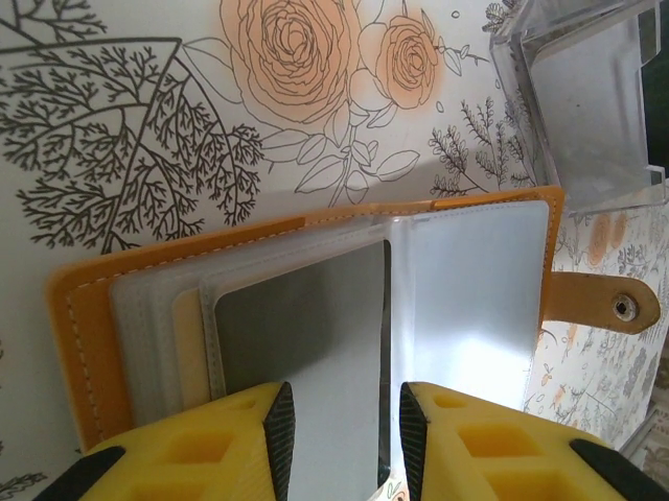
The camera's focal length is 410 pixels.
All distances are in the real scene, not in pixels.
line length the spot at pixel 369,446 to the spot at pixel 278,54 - 111 millimeters.
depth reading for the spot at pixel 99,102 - 74 millimeters.
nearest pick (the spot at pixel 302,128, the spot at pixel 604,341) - The spot at pixel 302,128.
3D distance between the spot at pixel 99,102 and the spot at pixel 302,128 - 46 millimeters.
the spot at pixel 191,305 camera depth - 75 millimeters.
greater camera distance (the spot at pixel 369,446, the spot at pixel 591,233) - The spot at pixel 591,233.
